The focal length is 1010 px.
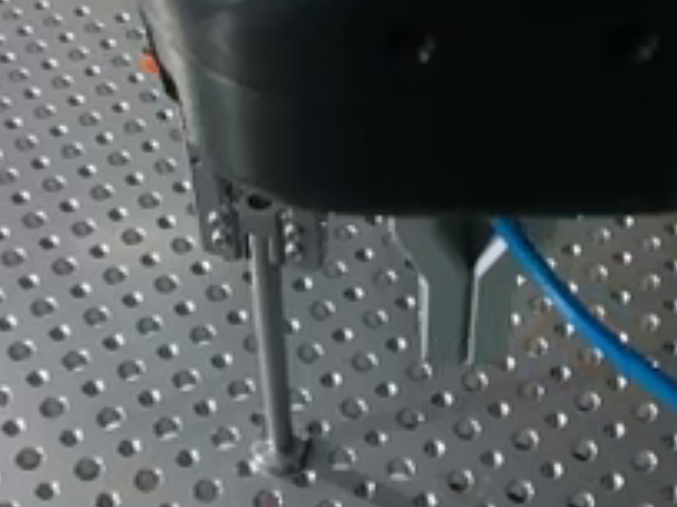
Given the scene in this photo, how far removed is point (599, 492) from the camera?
32.7 centimetres

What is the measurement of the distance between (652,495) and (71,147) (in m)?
0.271

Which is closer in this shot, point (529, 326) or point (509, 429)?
point (509, 429)

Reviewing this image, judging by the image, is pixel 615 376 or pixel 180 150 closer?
pixel 615 376

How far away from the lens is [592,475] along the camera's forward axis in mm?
330

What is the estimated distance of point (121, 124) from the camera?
44.1 centimetres

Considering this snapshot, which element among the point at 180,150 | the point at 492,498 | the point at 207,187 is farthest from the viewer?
the point at 180,150

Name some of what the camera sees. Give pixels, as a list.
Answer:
- orange-tabbed fork clip [154, 64]

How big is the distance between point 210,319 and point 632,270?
16.3cm

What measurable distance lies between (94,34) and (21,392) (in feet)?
0.644

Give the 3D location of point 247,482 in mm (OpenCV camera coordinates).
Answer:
(-30, 75, 330)

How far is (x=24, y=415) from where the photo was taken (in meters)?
0.347

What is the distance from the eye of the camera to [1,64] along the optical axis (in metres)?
0.465

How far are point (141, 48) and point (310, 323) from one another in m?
0.177

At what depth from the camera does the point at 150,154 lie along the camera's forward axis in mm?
429

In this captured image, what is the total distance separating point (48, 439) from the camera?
341mm

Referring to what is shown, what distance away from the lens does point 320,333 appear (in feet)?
1.208

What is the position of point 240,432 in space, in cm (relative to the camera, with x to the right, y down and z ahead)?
(-3.3, 6.1, 34.2)
